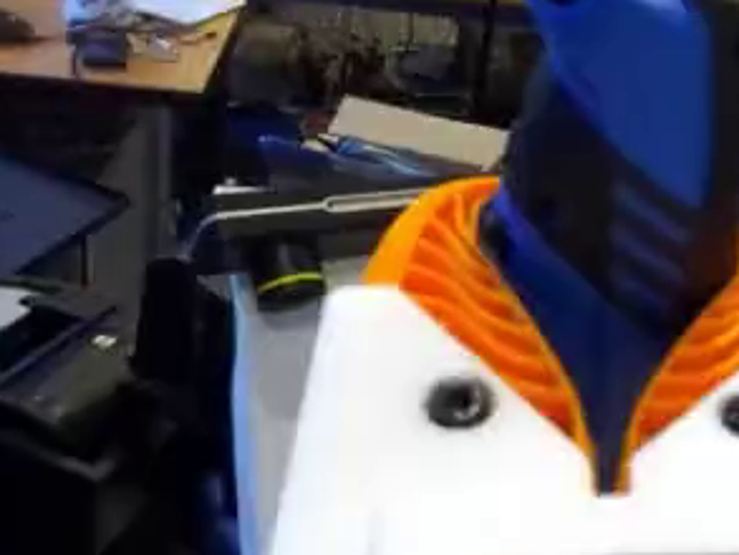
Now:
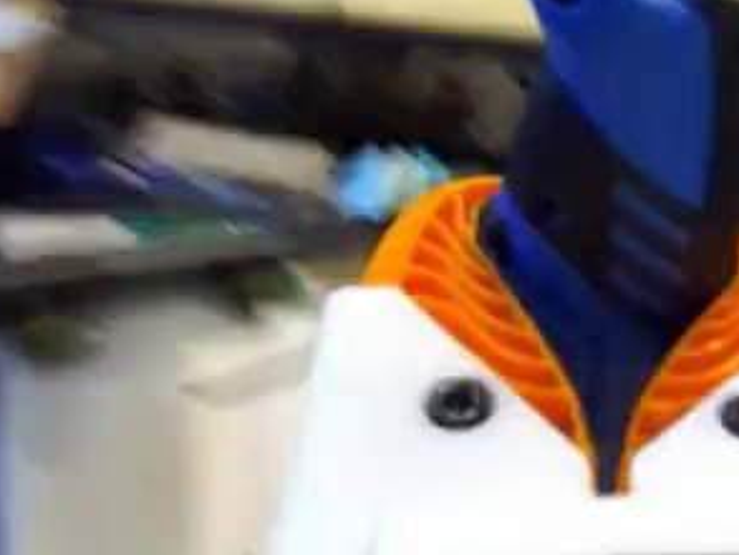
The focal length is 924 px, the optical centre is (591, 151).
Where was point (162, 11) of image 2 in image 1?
out of view
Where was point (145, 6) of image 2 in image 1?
out of view
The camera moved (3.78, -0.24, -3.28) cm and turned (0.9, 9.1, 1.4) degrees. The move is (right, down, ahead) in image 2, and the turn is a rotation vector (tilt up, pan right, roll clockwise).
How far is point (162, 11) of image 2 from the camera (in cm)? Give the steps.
Match in image 1: out of view, so can't triangulate
Estimated depth: about 202.6 cm
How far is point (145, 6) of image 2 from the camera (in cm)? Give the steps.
Match in image 1: out of view, so can't triangulate
Estimated depth: about 200.3 cm
